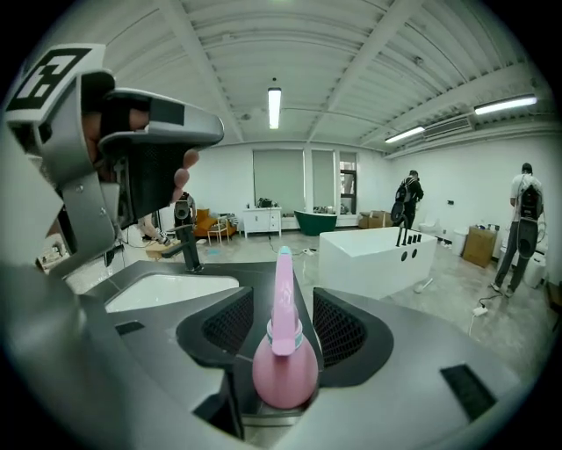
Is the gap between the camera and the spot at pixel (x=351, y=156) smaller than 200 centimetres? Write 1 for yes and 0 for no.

0

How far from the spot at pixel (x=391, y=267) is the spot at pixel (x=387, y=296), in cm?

roughly 47 centimetres

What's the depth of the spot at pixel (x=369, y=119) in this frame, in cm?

roughly 225 centimetres

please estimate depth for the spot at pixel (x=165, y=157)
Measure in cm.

roughly 8 centimetres

